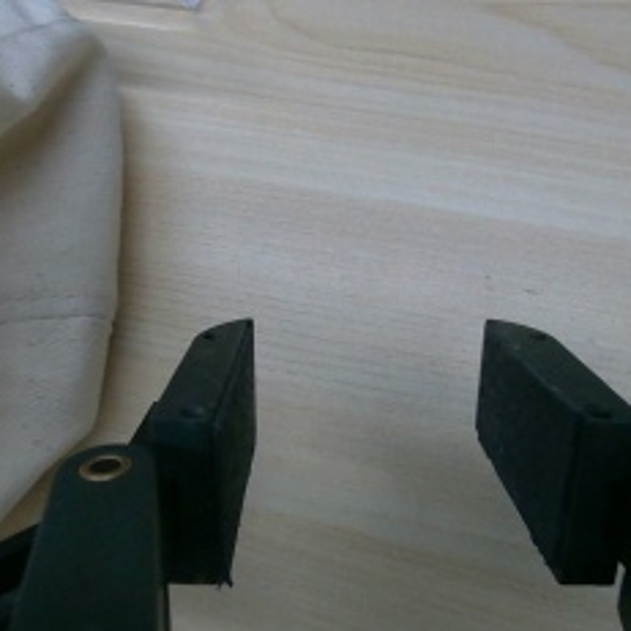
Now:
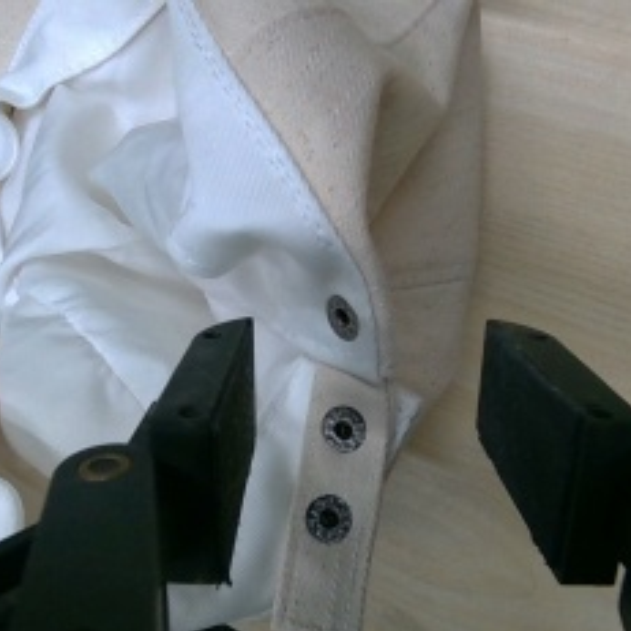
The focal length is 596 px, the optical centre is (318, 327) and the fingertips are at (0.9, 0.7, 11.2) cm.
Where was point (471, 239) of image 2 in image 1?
[101, 272]
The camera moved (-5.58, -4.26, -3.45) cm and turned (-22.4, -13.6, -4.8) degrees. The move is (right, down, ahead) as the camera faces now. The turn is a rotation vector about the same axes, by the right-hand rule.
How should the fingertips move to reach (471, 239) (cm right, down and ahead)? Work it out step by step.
Match in image 1: (101, 272)
Lens distortion: small
Without the rotation = (101, 272) rotated by (22.4, 13.6, 4.8) degrees = (252, 11)
Parallax in y = 11 - 239 = -228 px
Pixels from centre = 11 - 327 = -316 px
Depth = (focal length × move down - pixels from centre × move ahead) / parallax = (596 × (-4.26) - (-316) × (-3.45)) / (-228) = (-2538.96 - 1090.2) / (-228) = -3629.16 / (-228) = 15.9 cm
Right of the camera = (x - centre x) × depth / focal length = (471 - 318) × 15.9 / 596 = 4.1 cm
Down from the camera = (y - centre y) × depth / focal length = (239 - 327) × 15.9 / 596 = -2.3 cm
Offset = (right, down, depth) - fingertips = (4.1, -2.3, 15.9) - (0.9, 0.7, 11.2) = (3.2, -3.0, 4.7) cm
Between the fingers? no
